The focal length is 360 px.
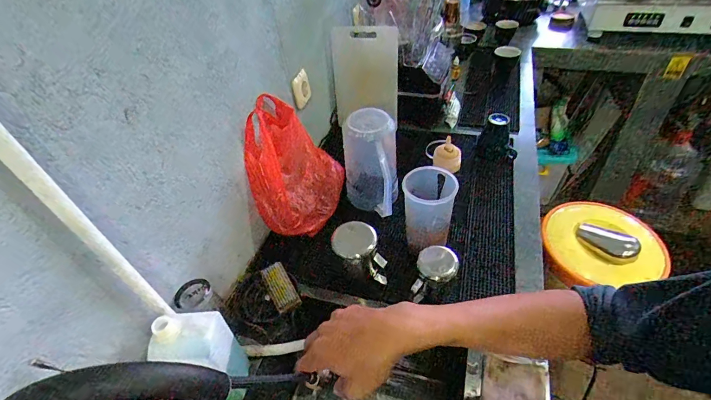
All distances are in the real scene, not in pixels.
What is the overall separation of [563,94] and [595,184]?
1.849 ft

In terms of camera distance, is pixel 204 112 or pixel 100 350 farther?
pixel 204 112

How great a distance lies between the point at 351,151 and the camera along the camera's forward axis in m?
0.832

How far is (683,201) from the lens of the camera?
2084 millimetres

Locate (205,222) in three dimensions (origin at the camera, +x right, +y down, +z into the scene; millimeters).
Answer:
(-275, 42, 666)

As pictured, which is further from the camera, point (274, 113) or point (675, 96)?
point (675, 96)

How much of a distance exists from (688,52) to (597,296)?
63.87 inches

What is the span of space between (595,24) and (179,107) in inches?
72.28

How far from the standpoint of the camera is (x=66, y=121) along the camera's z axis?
1.320ft

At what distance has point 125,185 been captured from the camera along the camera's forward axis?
489 mm

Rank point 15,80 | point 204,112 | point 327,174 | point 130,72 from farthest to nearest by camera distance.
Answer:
point 327,174 → point 204,112 → point 130,72 → point 15,80

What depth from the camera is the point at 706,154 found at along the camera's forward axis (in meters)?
1.890

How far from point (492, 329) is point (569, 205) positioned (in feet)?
2.873

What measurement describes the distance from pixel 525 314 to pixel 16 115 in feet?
1.892

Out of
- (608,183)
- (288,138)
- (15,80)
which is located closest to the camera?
(15,80)

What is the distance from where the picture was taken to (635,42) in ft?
4.899

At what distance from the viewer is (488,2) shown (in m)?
1.830

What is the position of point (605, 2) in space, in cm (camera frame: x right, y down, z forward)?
(110.9, -87.4, 161.3)

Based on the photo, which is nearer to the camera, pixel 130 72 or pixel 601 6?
pixel 130 72

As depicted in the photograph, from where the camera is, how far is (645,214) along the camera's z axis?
2.161 metres

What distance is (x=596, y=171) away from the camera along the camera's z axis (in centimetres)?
204.6

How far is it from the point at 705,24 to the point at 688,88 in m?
0.325

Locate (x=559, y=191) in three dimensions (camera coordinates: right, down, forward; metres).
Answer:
(1.135, -0.048, 2.031)
